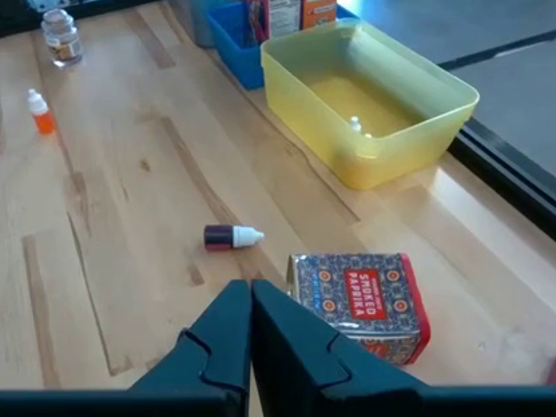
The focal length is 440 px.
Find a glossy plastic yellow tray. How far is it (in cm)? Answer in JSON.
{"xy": [368, 98], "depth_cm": 48.3}
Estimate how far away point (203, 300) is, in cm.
33.4
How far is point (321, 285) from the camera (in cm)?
28.4
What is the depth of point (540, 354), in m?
0.292
